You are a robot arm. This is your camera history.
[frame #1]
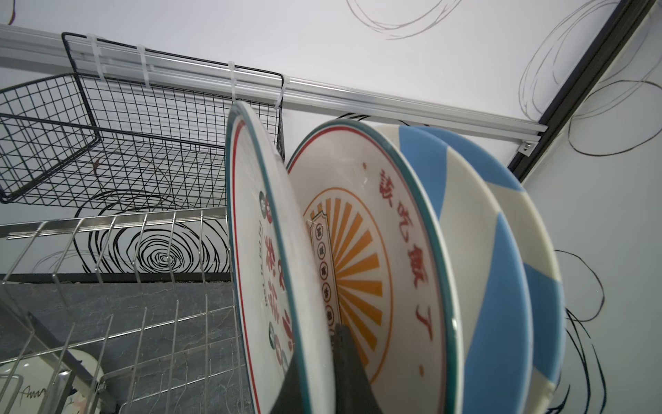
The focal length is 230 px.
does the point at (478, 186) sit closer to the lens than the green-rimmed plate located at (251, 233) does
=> yep
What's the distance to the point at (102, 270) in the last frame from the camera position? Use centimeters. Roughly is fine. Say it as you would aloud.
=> fifty-three centimetres
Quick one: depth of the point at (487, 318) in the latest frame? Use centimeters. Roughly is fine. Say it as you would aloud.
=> nine centimetres
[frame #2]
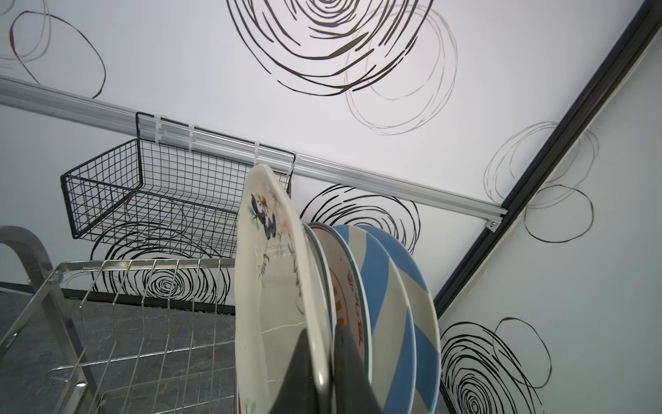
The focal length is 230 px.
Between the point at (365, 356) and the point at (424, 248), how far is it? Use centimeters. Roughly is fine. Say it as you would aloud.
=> fifty-four centimetres
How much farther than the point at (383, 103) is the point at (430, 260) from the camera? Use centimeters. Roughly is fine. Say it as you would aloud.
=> twenty-one centimetres
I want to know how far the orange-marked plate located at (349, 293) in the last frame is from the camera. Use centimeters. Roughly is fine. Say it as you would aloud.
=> seventeen centimetres
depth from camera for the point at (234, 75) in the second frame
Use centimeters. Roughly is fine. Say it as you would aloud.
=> thirty-nine centimetres
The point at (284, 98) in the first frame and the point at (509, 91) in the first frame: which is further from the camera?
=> the point at (509, 91) in the first frame
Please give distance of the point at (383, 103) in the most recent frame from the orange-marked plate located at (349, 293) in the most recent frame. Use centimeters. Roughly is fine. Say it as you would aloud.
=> thirty-six centimetres
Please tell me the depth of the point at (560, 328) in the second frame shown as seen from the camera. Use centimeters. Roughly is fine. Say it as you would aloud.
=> forty-four centimetres
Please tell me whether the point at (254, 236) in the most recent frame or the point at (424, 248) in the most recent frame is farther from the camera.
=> the point at (424, 248) in the most recent frame
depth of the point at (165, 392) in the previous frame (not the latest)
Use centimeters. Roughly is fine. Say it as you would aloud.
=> thirty-seven centimetres
